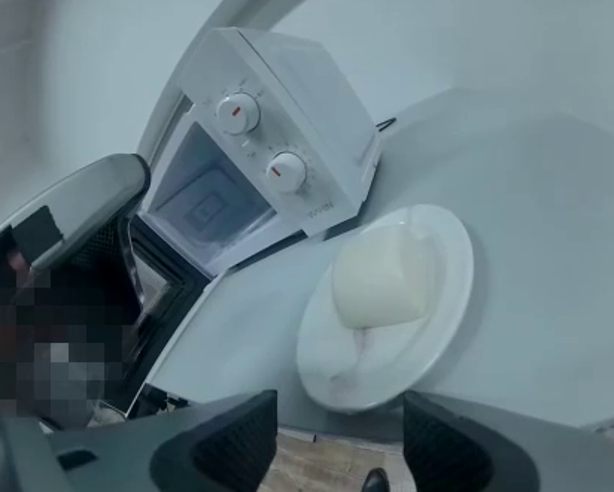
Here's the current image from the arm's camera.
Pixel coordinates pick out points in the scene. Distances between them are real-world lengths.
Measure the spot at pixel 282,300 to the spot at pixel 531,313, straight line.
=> Approx. 22.9 cm.
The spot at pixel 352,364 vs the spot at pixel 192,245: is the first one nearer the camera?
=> Yes.
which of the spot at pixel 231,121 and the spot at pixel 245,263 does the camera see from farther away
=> The spot at pixel 245,263.
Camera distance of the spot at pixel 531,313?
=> Approx. 7.3 cm.
